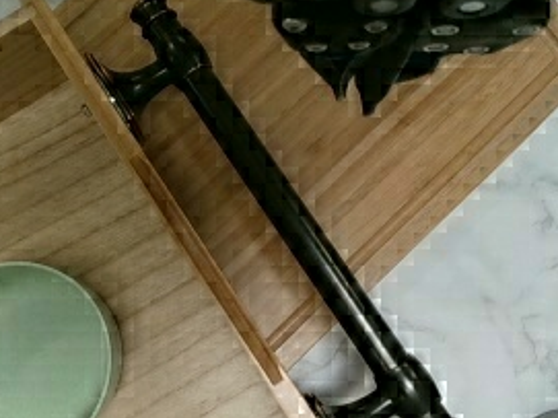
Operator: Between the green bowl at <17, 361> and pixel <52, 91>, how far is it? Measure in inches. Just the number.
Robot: 7.0
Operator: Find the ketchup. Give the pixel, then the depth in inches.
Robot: not in this picture
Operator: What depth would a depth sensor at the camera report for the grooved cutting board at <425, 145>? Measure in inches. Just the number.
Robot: 17.6
